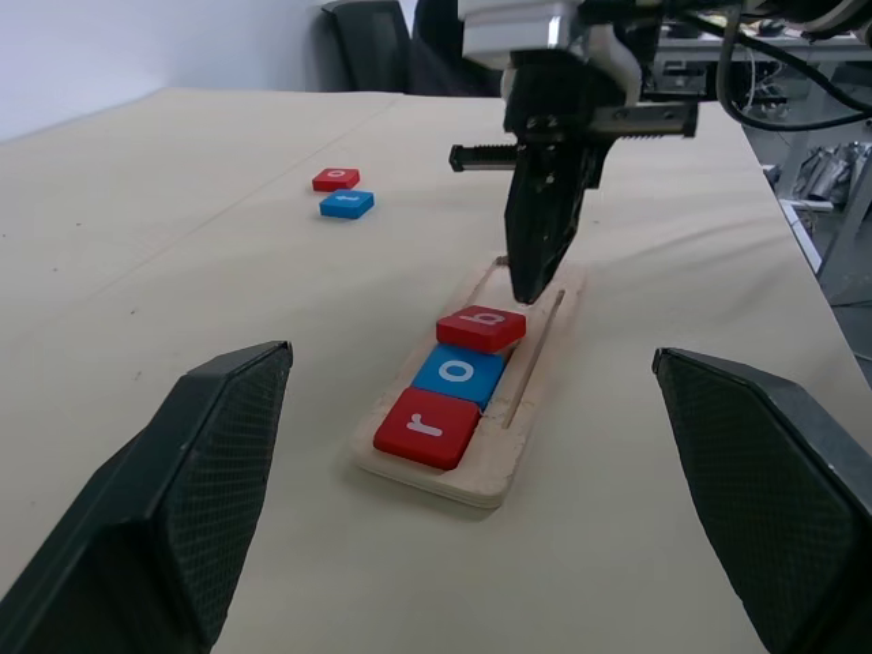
Judging by the image, how wide do you think the red block at pixel 428,428 is (centimetres)? Use a full sentence.
Answer: The true width of the red block at pixel 428,428 is 3.1 cm.
What width must the gripper clear to close on the blue block at pixel 458,374 (centimetres)? Use a full sentence.
Answer: The breadth of the blue block at pixel 458,374 is about 3.2 cm.
How far do you reckon the red block at pixel 428,428 is from the blue block at pixel 458,374 (centimetres)? Use a full sentence.
Answer: As the crow flies, the red block at pixel 428,428 to the blue block at pixel 458,374 is 3.4 cm.
